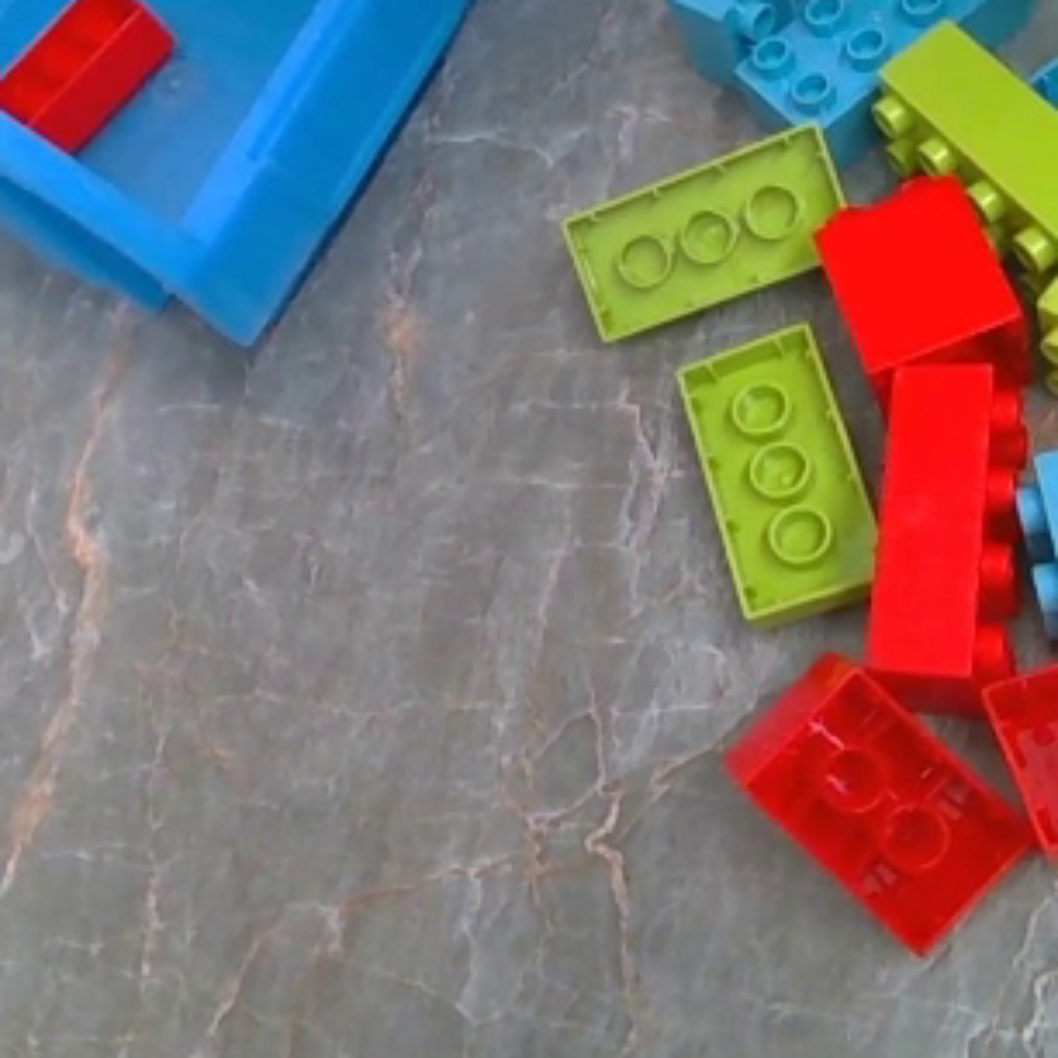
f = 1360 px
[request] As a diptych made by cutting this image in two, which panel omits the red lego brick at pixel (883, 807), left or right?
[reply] left
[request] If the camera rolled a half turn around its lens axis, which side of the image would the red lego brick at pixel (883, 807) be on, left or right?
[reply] left
